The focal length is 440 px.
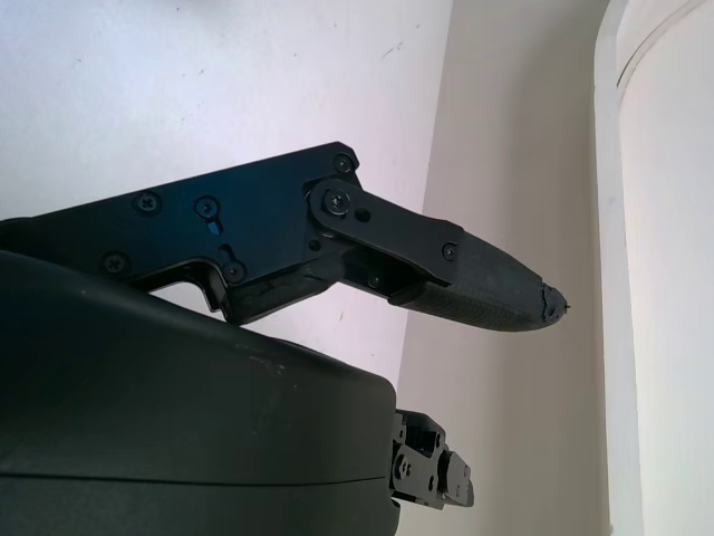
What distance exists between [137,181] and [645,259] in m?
0.707

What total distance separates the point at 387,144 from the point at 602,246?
0.317 meters

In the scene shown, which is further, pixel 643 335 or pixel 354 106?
pixel 643 335

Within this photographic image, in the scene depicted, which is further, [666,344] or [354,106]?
[666,344]

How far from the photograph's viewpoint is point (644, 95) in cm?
75.5

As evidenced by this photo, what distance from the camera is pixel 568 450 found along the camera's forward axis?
22.37 inches

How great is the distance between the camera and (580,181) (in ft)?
2.334

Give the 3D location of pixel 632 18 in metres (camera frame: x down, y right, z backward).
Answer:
(-0.415, 0.440, -0.719)

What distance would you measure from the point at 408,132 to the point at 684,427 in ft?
1.781

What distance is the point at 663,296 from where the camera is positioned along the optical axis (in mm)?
646

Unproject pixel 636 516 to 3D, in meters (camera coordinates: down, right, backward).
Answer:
(0.270, 0.296, -0.475)

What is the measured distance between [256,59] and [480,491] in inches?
21.94

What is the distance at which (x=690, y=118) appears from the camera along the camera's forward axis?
0.723 m

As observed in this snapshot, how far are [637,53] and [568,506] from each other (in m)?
0.756

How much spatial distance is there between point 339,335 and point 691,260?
1.857 ft

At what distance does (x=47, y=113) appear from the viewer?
0.598ft

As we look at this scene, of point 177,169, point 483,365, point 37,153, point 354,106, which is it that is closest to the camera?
point 37,153

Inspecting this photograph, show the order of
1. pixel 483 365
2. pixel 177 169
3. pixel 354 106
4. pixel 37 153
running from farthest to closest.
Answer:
pixel 483 365 → pixel 354 106 → pixel 177 169 → pixel 37 153

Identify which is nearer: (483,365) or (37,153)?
(37,153)

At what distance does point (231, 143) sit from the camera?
285 mm

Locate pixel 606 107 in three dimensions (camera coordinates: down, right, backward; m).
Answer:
(-0.241, 0.359, -0.650)

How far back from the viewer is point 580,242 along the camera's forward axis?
2.232ft

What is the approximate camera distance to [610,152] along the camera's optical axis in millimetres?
630
